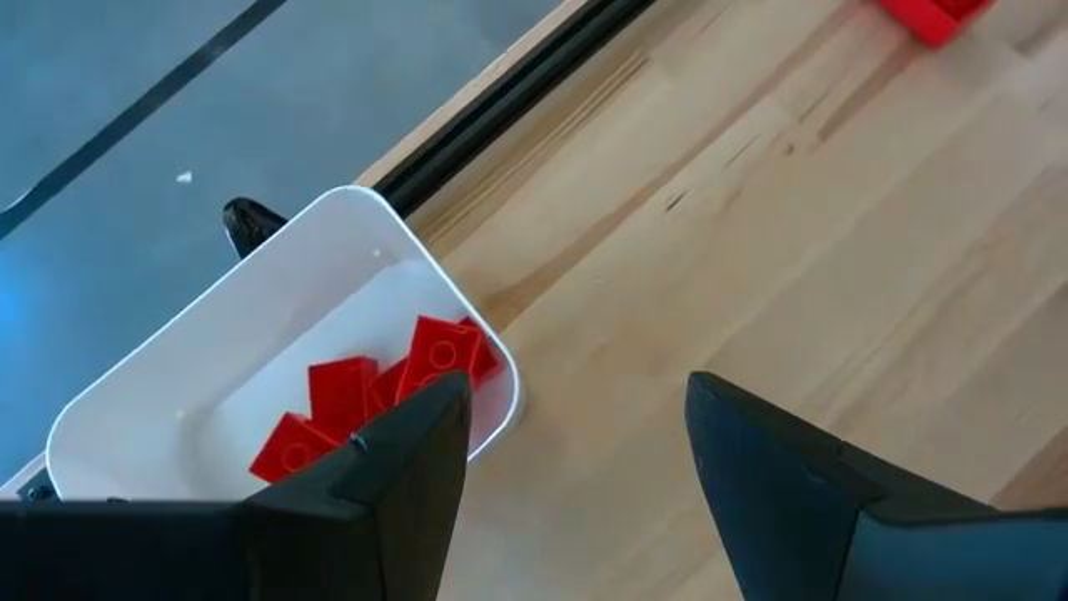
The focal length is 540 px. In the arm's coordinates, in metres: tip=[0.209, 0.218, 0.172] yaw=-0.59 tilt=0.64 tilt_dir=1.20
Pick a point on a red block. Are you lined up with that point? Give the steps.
Red block: pixel (297, 443)
Where the gripper would land if lowered vertically: (614, 435)
Error right in the picture: about -0.149 m
Error up in the picture: about -0.004 m
Picture right, in the arm's axes = (cos(yaw), sin(yaw)) = (cos(-0.59), sin(-0.59)) = (0.831, -0.556)
Picture up, in the arm's axes = (-sin(yaw), cos(yaw)) = (0.556, 0.831)
Move = error right * picture right + error up * picture up = -0.149 * (0.831, -0.556) + (-0.004) * (0.556, 0.831) = (-0.126, 0.080) m
Target = tip + move = (0.209, 0.218) + (-0.126, 0.080) = (0.083, 0.298) m
Distance to move = sqrt((-0.126)^2 + 0.080^2) = 0.149 m
Lined up (within 0.02 m)? 0.149 >= 0.02, so no
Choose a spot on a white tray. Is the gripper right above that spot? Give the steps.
White tray: pixel (157, 436)
Where the gripper would land if lowered vertically: (614, 435)
Error right in the picture: about -0.245 m
Error up in the picture: about 0.000 m
Picture right, in the arm's axes = (cos(yaw), sin(yaw)) = (cos(-0.59), sin(-0.59)) = (0.831, -0.556)
Picture up, in the arm's axes = (-sin(yaw), cos(yaw)) = (0.556, 0.831)
Move = error right * picture right + error up * picture up = -0.245 * (0.831, -0.556) + 0.000 * (0.556, 0.831) = (-0.204, 0.136) m
Target = tip + move = (0.209, 0.218) + (-0.204, 0.136) = (0.005, 0.354) m
Distance to move = sqrt((-0.204)^2 + 0.136^2) = 0.245 m
Lined up (within 0.02 m)? 0.245 >= 0.02, so no
